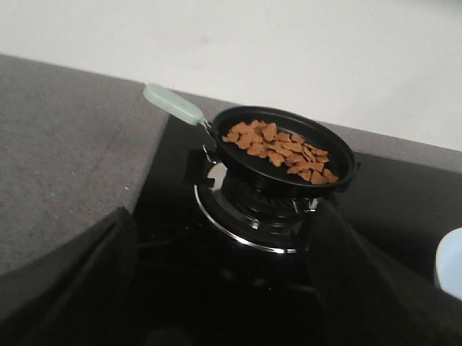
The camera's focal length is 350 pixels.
What is the maximum extent of the pale green handle?
A: 178 mm
B: 109 mm
C: 67 mm
D: 41 mm
-> C
Along the viewing direction, how far away is the pale green handle?
A: 348 mm
B: 182 mm
-> A
Camera distance of the frying pan?
A: 179 mm
B: 591 mm
C: 325 mm
-> C
